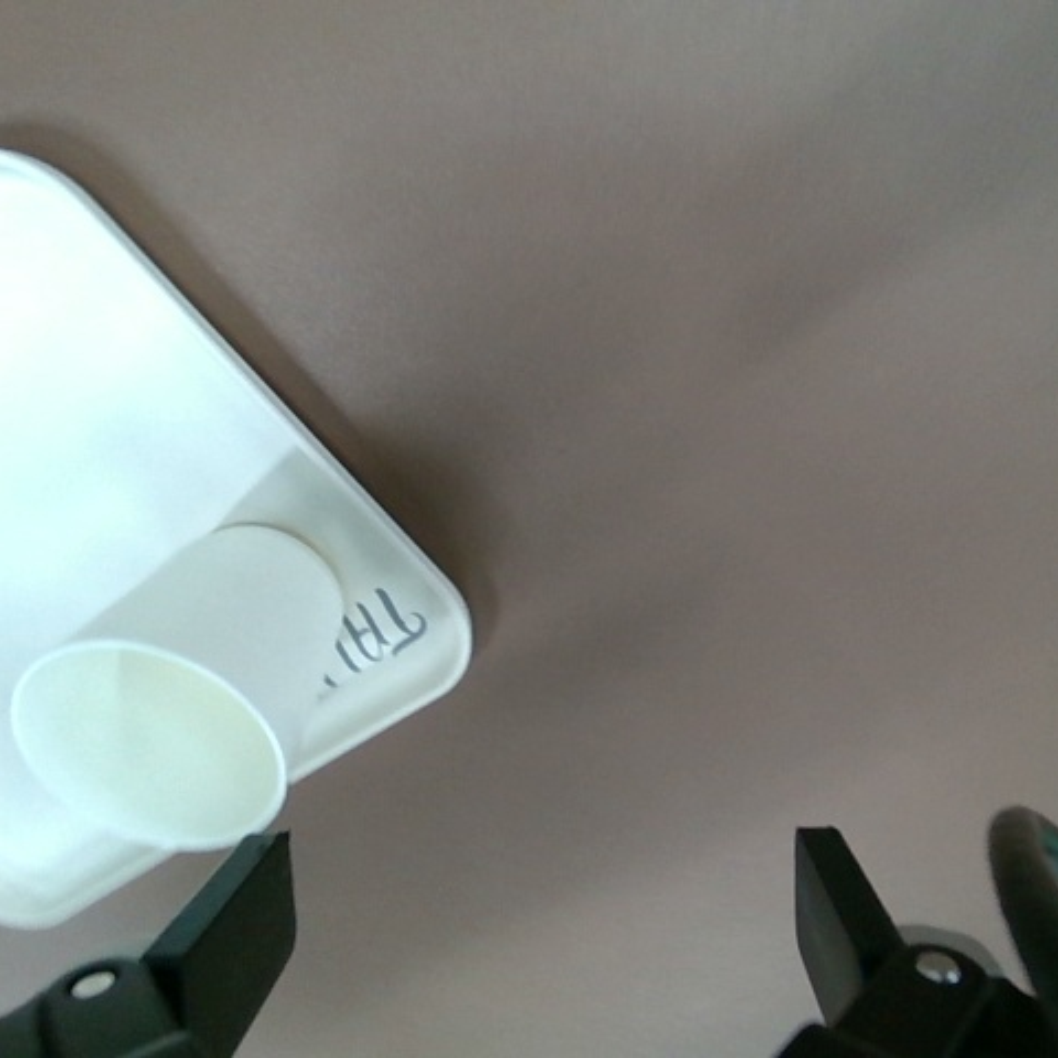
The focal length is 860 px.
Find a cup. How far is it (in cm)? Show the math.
Location: (142, 743)
Endpoints: (126, 598), (281, 801)
Apparent size = √((281 − 126)² + (801 − 598)²) = 255 px
Actual size ≈ 7.4 cm
Distance from the camera = focal length × actual size ÷ apparent size = 860 × 7.4 ÷ 255 = 25.0 cm
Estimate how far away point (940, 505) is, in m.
0.273
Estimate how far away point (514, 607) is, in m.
0.304
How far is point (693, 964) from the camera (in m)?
0.393
